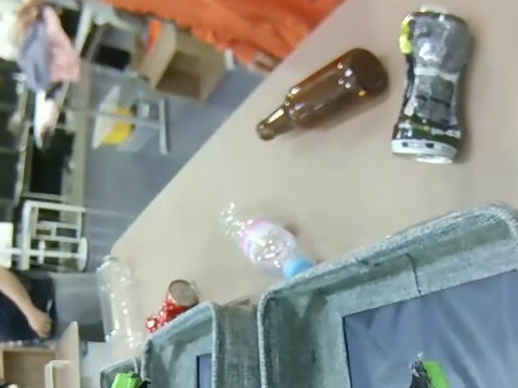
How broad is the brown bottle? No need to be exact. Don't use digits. five centimetres
